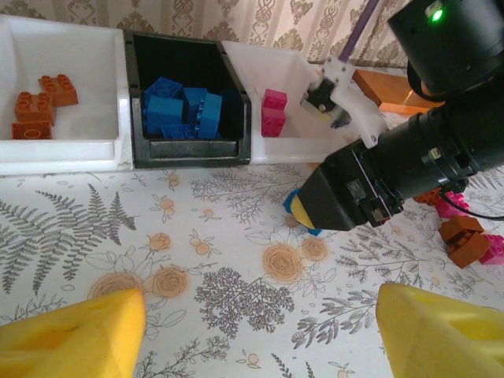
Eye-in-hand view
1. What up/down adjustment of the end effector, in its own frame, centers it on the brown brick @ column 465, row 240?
130mm down
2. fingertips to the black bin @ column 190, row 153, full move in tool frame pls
69mm left, 32mm down, 228mm forward
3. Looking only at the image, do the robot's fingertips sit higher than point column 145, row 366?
yes
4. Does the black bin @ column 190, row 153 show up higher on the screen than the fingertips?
yes
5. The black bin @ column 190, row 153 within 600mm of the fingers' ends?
yes
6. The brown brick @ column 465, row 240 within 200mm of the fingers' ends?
no
